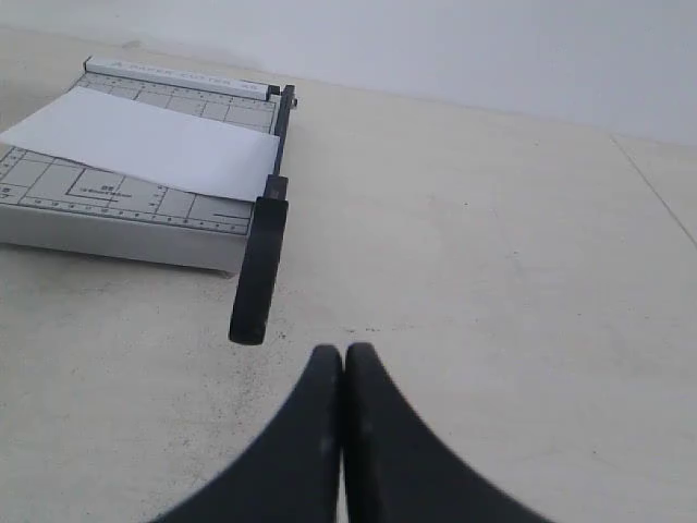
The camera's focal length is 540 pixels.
What's the straight distance from the surface at <52, 332> over to the surface at <588, 277>? Tell me briefly.
=> Close to 386 mm.
What's the straight distance from the surface at <493, 239> over to the paper at pixel <147, 143>? Tell me briefly.
=> Close to 290 mm.
What's the straight distance from the surface at <573, 483> over to the surface at <122, 33>? Tell me briefly.
=> Close to 624 mm.
What's the straight distance from the surface at <509, 371> over to the surface at <391, 53>? Tell me briefly.
=> Close to 414 mm.
Do you think the surface at <573, 483> or the surface at <588, 277> is closer to the camera? Answer in a sentence.
=> I'd say the surface at <573, 483>.
